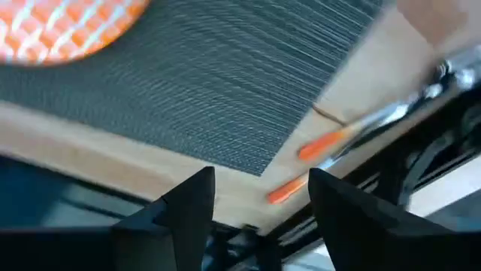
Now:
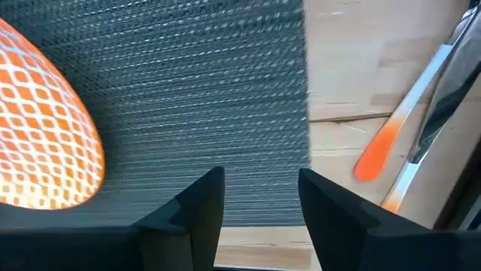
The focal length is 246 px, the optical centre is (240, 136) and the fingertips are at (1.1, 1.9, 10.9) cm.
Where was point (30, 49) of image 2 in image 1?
out of view
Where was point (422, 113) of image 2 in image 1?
[357, 134]
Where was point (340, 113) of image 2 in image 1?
[327, 109]
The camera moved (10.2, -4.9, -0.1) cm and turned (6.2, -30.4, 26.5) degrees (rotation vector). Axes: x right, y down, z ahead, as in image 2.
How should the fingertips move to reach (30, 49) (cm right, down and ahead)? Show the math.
In image 1: out of view, so can't triangulate
Depth by eye: about 16.0 cm
Right of the camera: about -13.9 cm
Down from the camera: about -5.8 cm
Offset = (right, down, depth) - fingertips = (-13.9, -5.8, 16.0) - (1.1, 1.9, 10.9) = (-15.0, -7.7, 5.1) cm
Between the fingers? no
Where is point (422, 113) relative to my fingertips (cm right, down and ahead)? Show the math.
In image 1: (357, 134)
Lens distortion: small
Corrected for the turn = (357, 134) rotated by (-6.2, 30.4, -26.5) degrees = (574, 44)
Disparity in x = 574 - 422 = 152 px
Pixels from centre = 574 - 240 = 334 px
Depth = (focal length * move right - pixels from centre * move ahead) / disparity = (246 * 10.2 - 334 * (-0.1)) / 152 = (2509.2 - (-33.4)) / 152 = 2542.6 / 152 = 16.7 cm
Right of the camera: about 12.6 cm
Down from the camera: about -1.6 cm
Offset = (right, down, depth) - fingertips = (12.6, -1.6, 16.7) - (1.1, 1.9, 10.9) = (11.5, -3.5, 5.8) cm
Between the fingers? no
